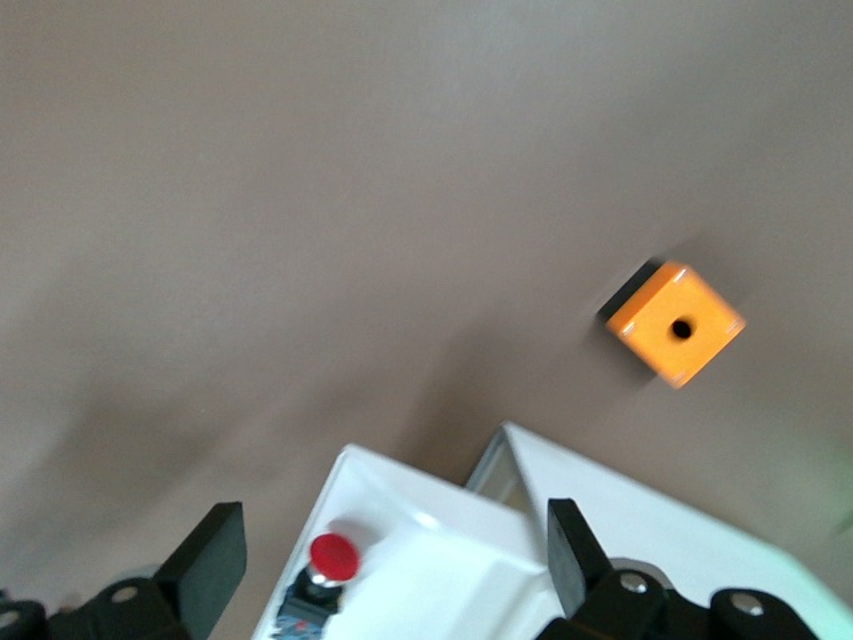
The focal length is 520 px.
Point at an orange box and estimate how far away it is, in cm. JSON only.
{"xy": [673, 320], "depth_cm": 42.9}
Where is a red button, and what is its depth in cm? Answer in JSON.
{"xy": [333, 554], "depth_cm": 35.1}
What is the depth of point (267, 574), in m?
0.568
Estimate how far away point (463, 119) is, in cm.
44.3
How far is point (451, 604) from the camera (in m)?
0.383
